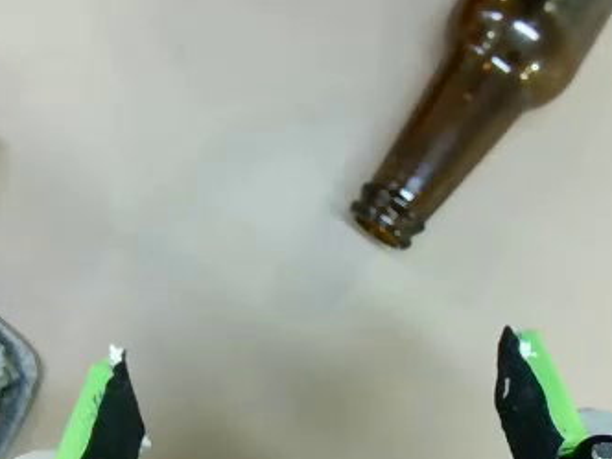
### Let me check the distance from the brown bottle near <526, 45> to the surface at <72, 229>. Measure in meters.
approximately 0.18 m

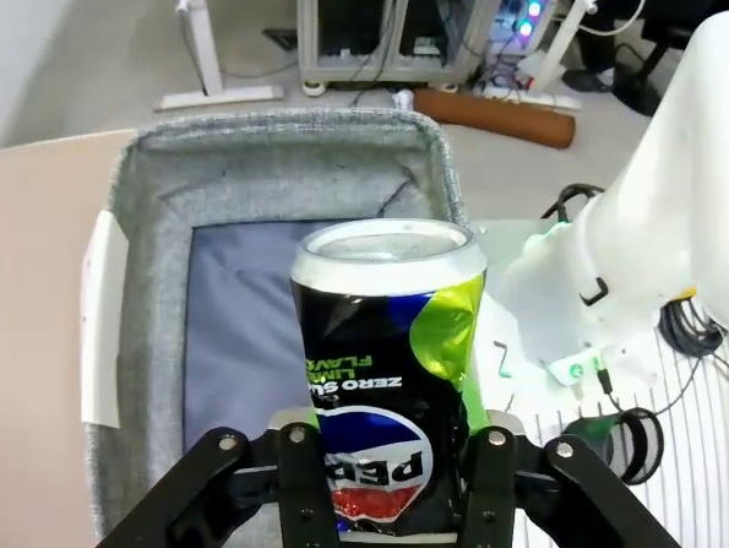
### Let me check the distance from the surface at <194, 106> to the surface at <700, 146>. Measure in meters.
approximately 1.63 m

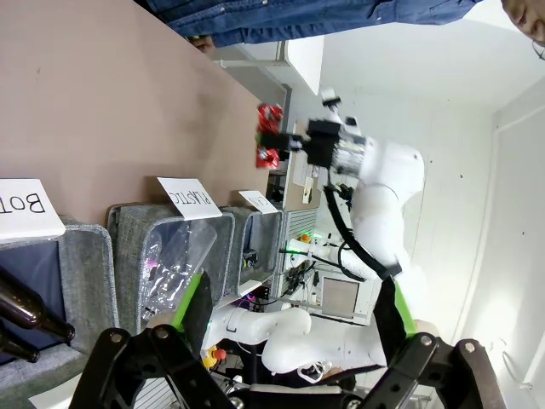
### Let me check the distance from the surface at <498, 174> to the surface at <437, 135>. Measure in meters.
approximately 0.86 m

